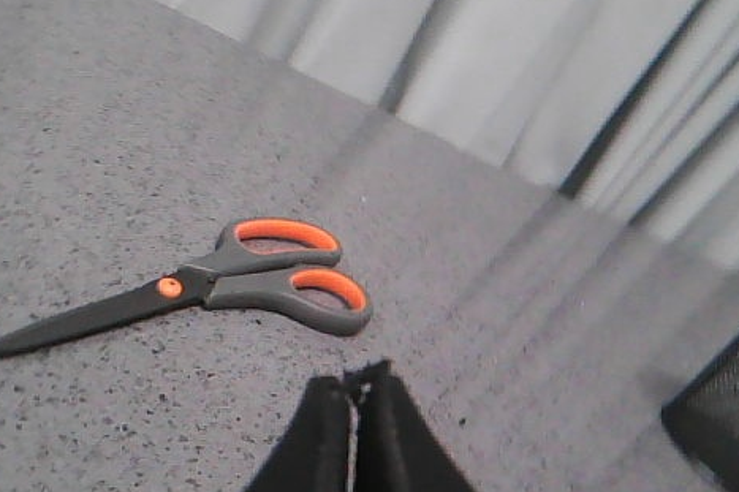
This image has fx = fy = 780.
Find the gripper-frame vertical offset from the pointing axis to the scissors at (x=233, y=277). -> Down: 7.8 centimetres.
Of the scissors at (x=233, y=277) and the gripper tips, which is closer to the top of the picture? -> The scissors at (x=233, y=277).
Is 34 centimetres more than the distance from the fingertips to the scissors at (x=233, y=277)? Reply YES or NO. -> YES.
